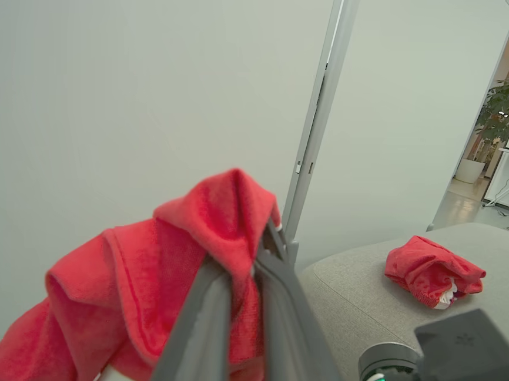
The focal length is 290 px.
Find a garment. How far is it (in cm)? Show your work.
Location: (426, 269)
Endpoints: (418, 300), (448, 250)
Apparent span = sqrt((448 - 418)^2 + (300 - 250)^2) = 58 px
Actual span ≈ 9.4 cm
Distance = focal length * actual span / apparent span = 290 * 9.4 / 58 = 47.0 cm
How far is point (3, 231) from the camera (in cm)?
49.4
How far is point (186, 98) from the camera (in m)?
0.578
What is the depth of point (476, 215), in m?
3.215
